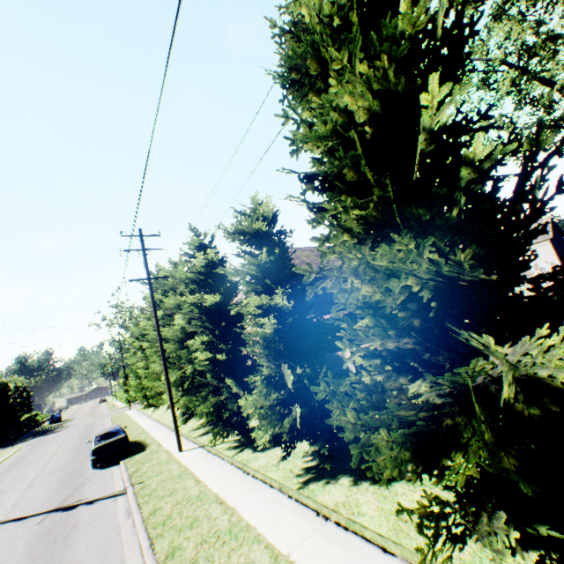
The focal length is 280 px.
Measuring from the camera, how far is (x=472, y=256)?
4094 millimetres

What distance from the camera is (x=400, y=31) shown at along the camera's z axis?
457 centimetres

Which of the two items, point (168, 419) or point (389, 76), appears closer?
point (389, 76)

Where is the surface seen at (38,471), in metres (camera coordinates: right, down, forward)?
(-16.08, 12.47, 18.61)

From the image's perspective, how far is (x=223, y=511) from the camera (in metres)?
7.40

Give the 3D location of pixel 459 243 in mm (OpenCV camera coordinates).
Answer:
(3239, -699, 5145)

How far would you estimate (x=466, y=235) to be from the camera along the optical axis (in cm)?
515

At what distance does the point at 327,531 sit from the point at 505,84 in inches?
835

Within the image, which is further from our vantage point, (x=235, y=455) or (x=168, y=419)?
(x=168, y=419)

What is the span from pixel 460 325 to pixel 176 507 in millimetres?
9224

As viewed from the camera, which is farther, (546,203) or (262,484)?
(262,484)

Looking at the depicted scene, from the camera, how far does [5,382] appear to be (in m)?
47.5

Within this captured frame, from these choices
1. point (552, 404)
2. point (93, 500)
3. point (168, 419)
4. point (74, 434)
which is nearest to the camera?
point (552, 404)

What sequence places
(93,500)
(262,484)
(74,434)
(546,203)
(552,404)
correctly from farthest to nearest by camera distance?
(74,434)
(93,500)
(262,484)
(546,203)
(552,404)

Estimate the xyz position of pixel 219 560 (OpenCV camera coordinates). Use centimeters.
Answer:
(-124, 559, 565)

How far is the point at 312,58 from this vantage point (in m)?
5.27

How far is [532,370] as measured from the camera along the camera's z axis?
3135 mm

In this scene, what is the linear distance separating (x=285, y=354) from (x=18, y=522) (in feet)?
41.1

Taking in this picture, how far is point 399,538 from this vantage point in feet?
16.8

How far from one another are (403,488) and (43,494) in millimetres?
16499

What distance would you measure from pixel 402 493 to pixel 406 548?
1629 millimetres

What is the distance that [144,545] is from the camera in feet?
22.5

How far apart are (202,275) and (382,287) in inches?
440
